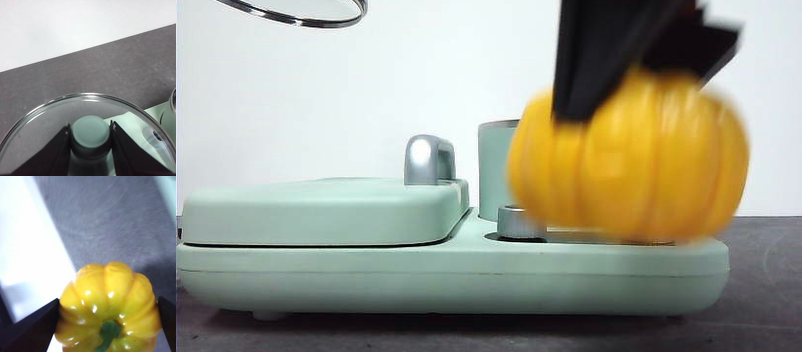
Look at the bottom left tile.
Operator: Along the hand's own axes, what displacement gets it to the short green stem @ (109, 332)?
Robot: Left by 0 in, down by 0 in, back by 1 in
